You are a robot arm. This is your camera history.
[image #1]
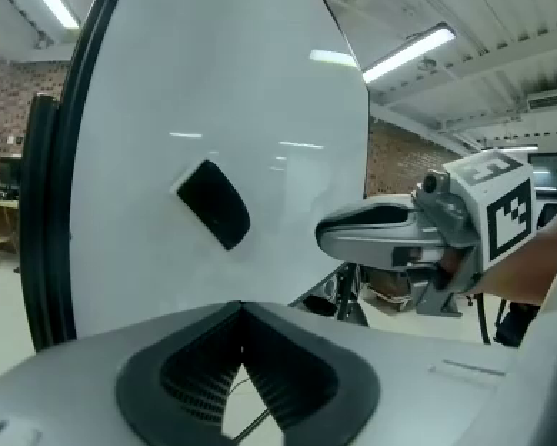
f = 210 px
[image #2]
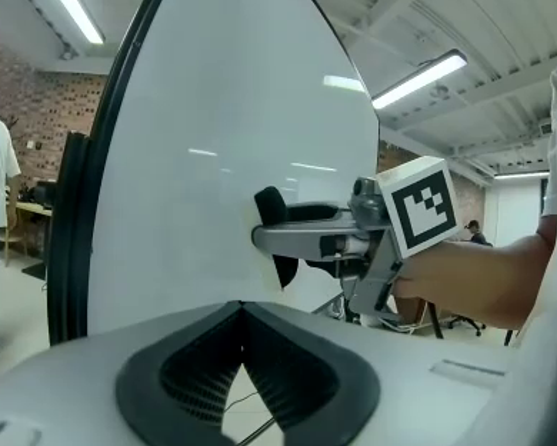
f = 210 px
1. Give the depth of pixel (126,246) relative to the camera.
~19.8 centimeters
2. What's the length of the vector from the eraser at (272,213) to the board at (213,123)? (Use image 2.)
~15.6 centimeters
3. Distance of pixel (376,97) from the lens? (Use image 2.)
~210.7 centimeters
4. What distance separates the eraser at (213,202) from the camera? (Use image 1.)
~26.9 centimeters
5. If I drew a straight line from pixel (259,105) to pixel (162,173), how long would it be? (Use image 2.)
~21.2 centimeters
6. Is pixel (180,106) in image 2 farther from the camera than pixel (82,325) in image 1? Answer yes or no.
Yes
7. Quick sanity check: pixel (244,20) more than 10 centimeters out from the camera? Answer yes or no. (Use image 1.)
Yes
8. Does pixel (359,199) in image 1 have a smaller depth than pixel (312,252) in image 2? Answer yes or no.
No
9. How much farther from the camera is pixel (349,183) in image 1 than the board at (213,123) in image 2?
58.2 centimeters
